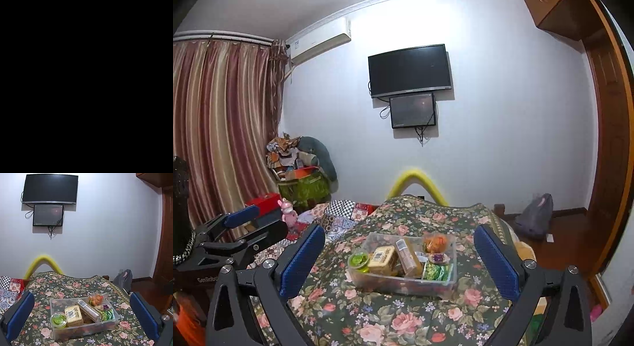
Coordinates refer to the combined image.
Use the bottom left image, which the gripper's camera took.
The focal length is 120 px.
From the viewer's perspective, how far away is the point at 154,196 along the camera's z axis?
177.3cm

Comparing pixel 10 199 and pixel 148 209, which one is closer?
pixel 10 199

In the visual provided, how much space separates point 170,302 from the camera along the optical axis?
3.592 feet

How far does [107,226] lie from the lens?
1697mm

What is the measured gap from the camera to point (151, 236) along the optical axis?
1.999 m

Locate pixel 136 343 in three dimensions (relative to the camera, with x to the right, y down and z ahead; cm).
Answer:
(19.7, 32.4, 32.6)

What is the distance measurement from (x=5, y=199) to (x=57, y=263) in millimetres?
1253

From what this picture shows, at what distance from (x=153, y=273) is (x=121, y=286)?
1110 millimetres

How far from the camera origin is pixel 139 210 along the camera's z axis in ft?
5.802

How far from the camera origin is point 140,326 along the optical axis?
1.364 feet

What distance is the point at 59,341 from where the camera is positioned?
325 millimetres

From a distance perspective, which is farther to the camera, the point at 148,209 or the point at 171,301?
the point at 148,209

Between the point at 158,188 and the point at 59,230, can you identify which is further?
the point at 158,188

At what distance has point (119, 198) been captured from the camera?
5.293 ft

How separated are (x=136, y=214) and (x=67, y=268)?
1.488 m

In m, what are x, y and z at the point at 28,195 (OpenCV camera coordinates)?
(-0.749, -0.838, 1.193)

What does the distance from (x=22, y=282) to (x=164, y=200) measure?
2.718 metres

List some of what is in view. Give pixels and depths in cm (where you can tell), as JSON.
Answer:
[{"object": "orange snack bag", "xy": [95, 299], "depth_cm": 47.3}, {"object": "green-lidded cup", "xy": [59, 319], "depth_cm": 32.6}, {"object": "TV", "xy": [50, 189], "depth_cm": 125.5}, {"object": "wooden door", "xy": [171, 236], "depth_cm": 168.7}, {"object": "clear plastic bin", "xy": [82, 332]}, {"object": "tan cracker pack", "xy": [73, 315], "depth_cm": 35.0}]
